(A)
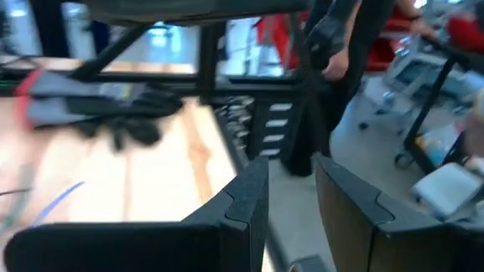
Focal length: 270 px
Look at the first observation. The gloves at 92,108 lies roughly 0.42 m from the fingertips.
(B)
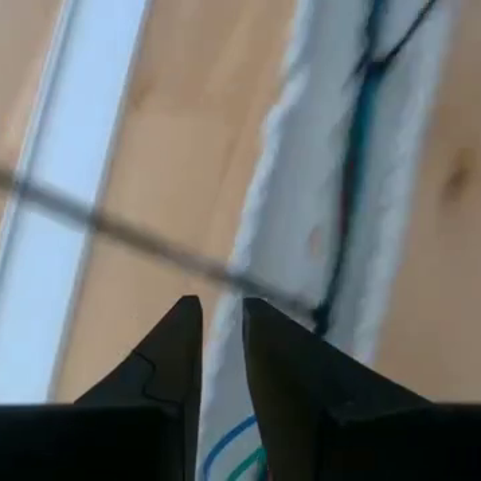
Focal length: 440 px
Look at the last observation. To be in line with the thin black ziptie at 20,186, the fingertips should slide 0.10 m left.
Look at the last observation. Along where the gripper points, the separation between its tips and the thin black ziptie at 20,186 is 0.13 m.
